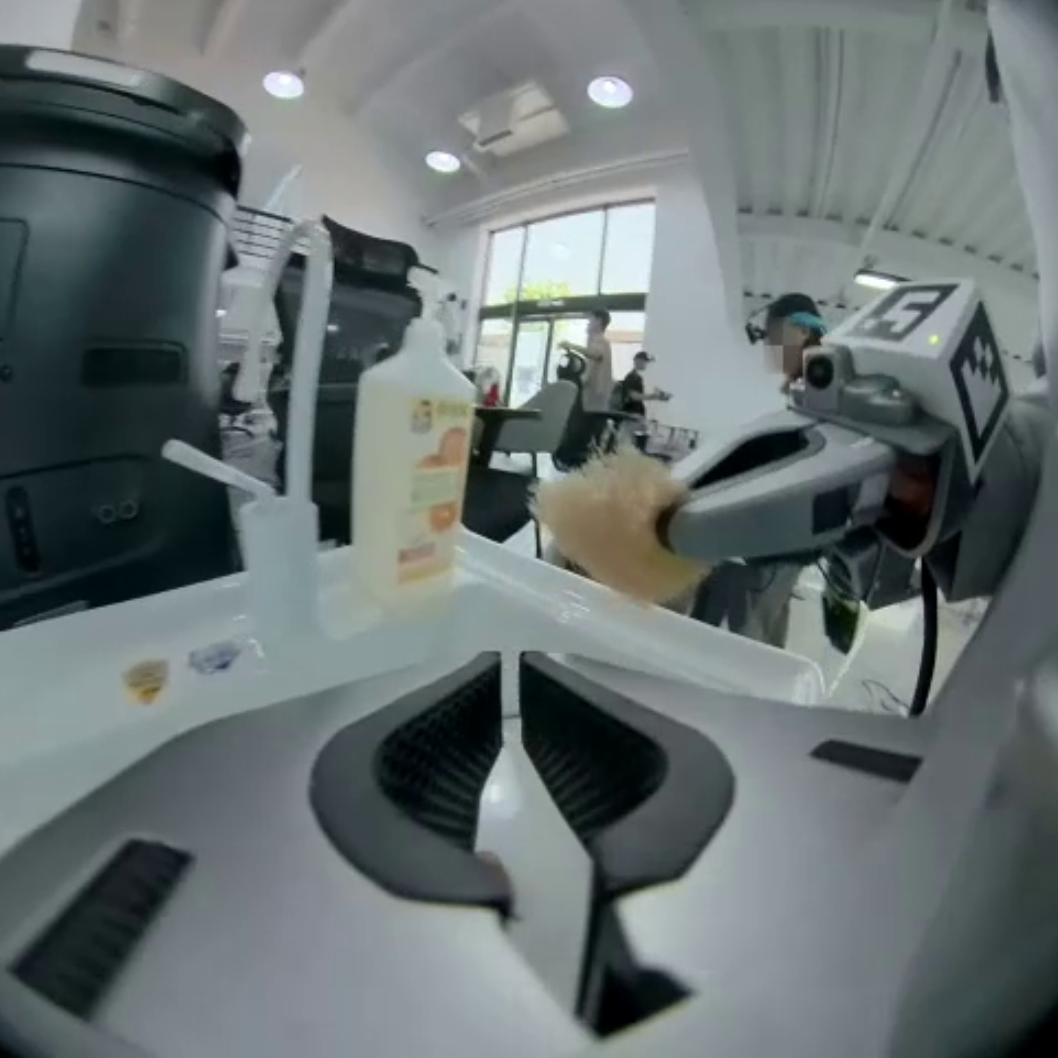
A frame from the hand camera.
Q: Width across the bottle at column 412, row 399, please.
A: around 103 mm
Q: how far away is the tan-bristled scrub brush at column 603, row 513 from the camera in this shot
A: around 135 mm
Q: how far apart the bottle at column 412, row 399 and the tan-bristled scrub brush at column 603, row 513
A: around 197 mm
